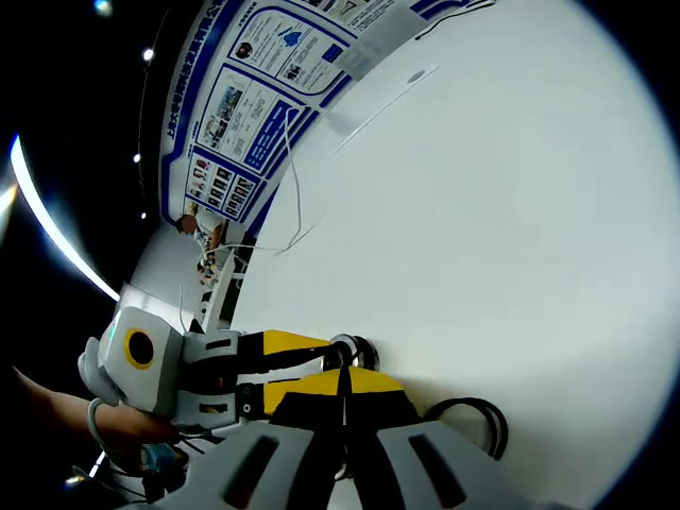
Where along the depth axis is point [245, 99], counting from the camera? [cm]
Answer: Depth: 165 centimeters.
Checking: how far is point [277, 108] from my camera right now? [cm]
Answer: Looks like 179 centimeters.
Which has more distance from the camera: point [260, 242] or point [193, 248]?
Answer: Point [193, 248] is more distant.
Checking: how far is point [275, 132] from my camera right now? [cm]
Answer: It's about 203 centimeters away.
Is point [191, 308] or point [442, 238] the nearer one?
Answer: Point [442, 238] is the nearer one.
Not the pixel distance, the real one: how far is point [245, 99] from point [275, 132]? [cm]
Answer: ~52 centimeters
